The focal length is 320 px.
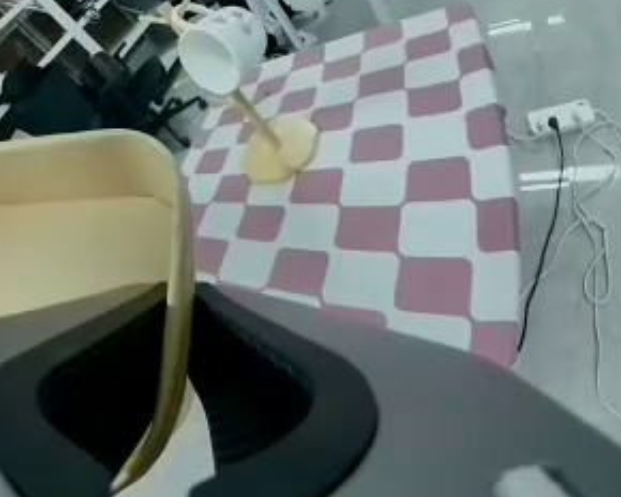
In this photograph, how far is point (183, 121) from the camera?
6.406 ft

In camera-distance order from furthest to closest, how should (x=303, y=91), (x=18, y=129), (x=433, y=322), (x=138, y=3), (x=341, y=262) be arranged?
(x=138, y=3)
(x=18, y=129)
(x=303, y=91)
(x=341, y=262)
(x=433, y=322)

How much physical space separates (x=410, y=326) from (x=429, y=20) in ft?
1.770

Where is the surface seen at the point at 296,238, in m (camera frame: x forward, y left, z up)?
(0.493, 0.020, 0.014)

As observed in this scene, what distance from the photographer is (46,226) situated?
0.397 ft

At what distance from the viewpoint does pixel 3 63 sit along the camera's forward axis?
144.6cm

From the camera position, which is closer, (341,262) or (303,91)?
(341,262)

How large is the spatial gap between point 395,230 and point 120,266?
1.192ft

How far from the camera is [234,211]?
0.567 meters

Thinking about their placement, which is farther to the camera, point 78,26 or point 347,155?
point 78,26

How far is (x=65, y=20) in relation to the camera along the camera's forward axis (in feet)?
4.595

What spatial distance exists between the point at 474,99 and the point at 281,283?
38.0 centimetres

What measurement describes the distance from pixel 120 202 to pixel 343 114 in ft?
1.636

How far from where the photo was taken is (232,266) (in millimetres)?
518

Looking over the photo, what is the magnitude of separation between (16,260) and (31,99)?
2014mm

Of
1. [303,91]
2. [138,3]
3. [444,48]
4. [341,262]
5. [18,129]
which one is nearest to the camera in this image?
[341,262]

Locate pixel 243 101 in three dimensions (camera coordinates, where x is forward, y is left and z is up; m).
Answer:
(0.473, 0.098, 0.230)

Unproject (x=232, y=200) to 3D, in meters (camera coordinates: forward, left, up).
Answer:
(0.581, 0.139, 0.084)

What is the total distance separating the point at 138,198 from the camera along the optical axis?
0.130m

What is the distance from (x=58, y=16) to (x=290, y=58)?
6.840ft

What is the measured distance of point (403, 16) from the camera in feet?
5.037

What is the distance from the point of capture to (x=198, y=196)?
62.7cm

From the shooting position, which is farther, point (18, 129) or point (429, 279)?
point (18, 129)
